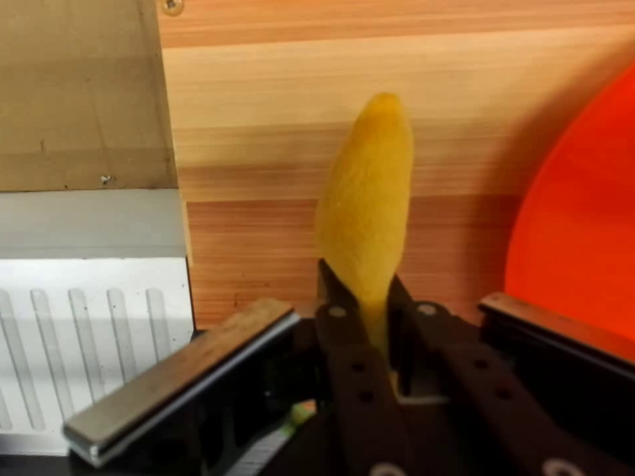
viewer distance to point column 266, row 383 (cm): 10.9
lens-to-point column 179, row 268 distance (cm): 21.9
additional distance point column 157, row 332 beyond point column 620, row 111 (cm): 4.5
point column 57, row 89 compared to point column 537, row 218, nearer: point column 537, row 218
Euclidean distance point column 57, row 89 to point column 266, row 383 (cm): 25.7
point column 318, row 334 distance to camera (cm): 12.2
